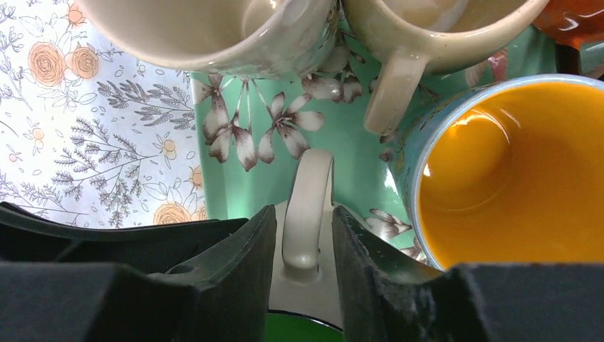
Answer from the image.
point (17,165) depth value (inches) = 11.9
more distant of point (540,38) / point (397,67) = point (540,38)
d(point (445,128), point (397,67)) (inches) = 1.9
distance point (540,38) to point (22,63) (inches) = 16.4
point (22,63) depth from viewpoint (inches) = 11.0
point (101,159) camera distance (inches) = 11.1
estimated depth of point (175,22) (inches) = 5.6
